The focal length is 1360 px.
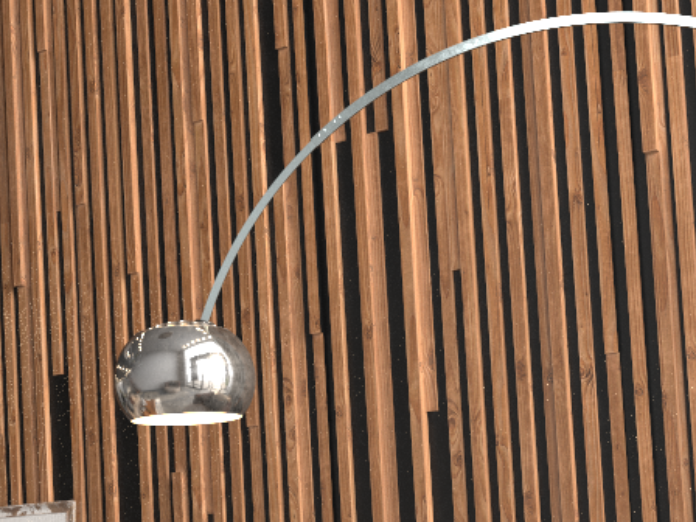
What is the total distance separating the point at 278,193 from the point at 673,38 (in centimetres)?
146

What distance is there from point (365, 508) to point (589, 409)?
866 millimetres

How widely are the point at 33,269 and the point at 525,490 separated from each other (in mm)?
2319

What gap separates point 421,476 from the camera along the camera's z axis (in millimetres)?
4454

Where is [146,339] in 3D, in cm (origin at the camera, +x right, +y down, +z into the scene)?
(-44, 17, 296)

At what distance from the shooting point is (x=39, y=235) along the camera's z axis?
5541 mm

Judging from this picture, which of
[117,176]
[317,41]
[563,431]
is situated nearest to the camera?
[563,431]

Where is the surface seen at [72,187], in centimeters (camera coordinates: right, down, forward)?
(-110, -29, 551)

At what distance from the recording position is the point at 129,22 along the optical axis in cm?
547

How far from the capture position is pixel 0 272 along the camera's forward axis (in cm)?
565

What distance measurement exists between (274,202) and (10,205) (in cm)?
134

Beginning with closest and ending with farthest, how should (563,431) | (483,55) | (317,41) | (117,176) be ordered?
(563,431)
(483,55)
(317,41)
(117,176)

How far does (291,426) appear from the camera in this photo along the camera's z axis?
188 inches

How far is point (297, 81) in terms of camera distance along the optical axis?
16.3 feet

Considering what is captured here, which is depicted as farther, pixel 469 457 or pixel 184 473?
pixel 184 473

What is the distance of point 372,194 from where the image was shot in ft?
15.6

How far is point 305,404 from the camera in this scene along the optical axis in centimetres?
477

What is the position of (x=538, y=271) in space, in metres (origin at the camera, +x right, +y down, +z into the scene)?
(0.60, 0.04, 4.40)

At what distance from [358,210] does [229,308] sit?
63cm

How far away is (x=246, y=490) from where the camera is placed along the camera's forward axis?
15.9ft

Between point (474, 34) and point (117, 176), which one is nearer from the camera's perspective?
point (474, 34)

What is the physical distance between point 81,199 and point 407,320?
5.18ft
